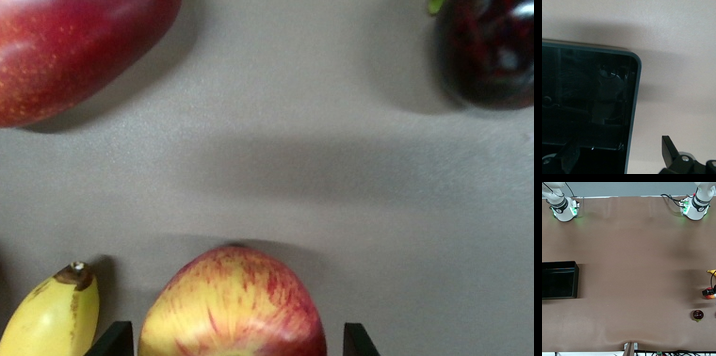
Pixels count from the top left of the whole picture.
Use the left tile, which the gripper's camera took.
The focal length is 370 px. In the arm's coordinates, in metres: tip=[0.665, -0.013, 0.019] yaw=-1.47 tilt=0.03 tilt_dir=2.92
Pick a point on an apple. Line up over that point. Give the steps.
Apple: pixel (231, 341)
Going straight down, the gripper lands at: (238, 343)
Offset right in the image: about 0.001 m
Offset up in the image: about 0.024 m
Image right, in the arm's axes = (cos(yaw), sin(yaw)) = (cos(-1.47), sin(-1.47)) = (0.101, -0.995)
Image up, in the arm's axes = (-sin(yaw), cos(yaw)) = (0.995, 0.101)
Move = offset right * image right + offset up * image up = 0.001 * (0.101, -0.995) + 0.024 * (0.995, 0.101) = (0.024, 0.001) m
Goal = tip + move = (0.665, -0.013) + (0.024, 0.001) = (0.689, -0.012) m
Length of the move = sqrt(0.024^2 + 0.001^2) = 0.024 m
Already lined up (within 0.02 m)? 0.024 >= 0.02, so no
